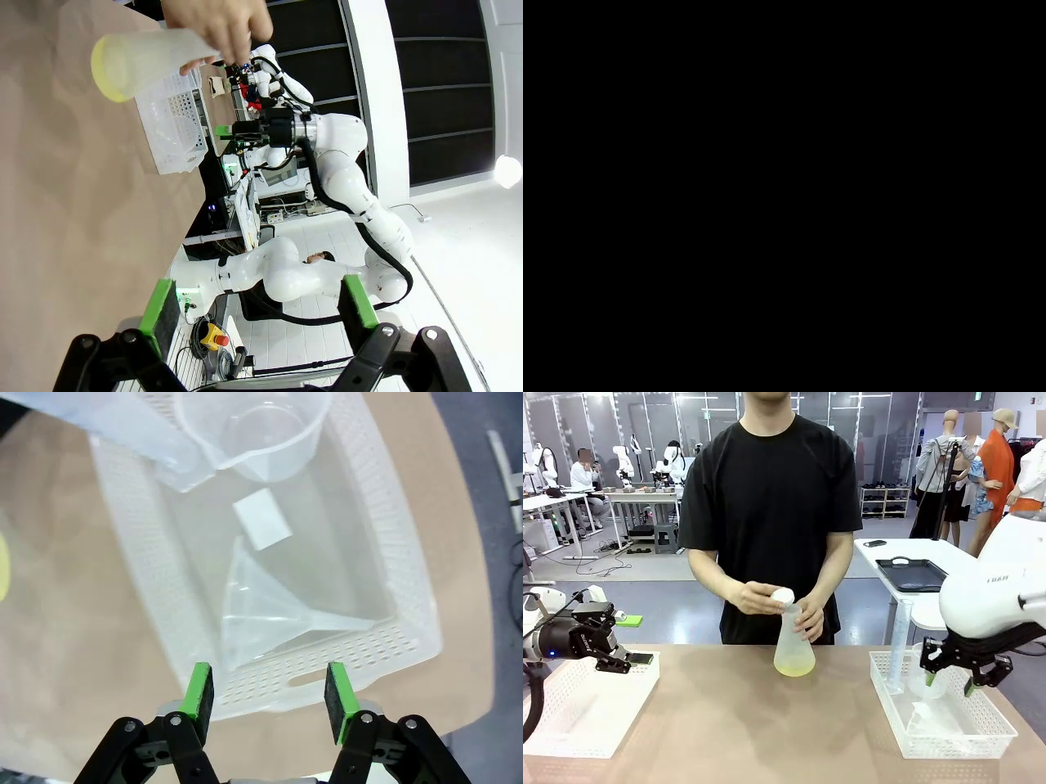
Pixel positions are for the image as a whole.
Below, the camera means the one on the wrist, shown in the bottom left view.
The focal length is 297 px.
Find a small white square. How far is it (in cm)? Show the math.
Pixel: (261, 518)
Opposite edges: (249, 495), (274, 543)
Size in pixels = √((274 − 249)² + (543 − 495)²) = 54 px
Physical size ≈ 5.2 cm
Distance from the camera = focal length × physical size / size in pixels = 297 × 5.2 / 54 = 28.6 cm
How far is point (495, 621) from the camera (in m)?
1.091
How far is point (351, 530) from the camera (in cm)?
26.8
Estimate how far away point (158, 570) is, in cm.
24.7
